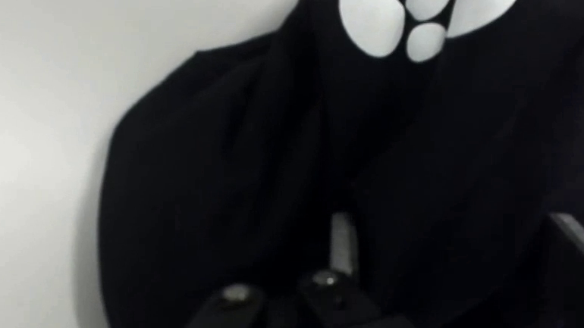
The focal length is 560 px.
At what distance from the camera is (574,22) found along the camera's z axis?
0.14m

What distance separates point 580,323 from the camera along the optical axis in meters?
0.14

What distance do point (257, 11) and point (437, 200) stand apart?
88 millimetres

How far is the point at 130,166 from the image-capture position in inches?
6.50

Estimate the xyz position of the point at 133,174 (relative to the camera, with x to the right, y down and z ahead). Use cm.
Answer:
(-4.5, 0.3, 16.4)

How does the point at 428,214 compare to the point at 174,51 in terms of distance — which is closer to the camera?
the point at 428,214

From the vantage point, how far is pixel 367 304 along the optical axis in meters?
0.11

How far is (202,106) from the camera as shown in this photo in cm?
16.6

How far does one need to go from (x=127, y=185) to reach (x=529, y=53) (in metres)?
0.12

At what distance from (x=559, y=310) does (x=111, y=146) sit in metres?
0.14

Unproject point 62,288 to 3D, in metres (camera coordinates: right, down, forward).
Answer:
(-0.066, 0.036, 0.167)

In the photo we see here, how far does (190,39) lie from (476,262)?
112 mm

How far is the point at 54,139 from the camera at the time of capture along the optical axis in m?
0.17

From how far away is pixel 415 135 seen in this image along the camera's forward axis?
153 mm

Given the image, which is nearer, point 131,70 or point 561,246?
point 561,246

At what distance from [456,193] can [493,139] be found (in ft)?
0.06

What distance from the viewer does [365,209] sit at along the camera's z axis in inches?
6.09

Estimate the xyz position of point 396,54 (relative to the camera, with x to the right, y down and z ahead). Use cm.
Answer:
(3.0, -3.1, 15.8)

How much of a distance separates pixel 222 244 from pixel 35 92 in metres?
0.07

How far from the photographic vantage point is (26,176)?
166mm
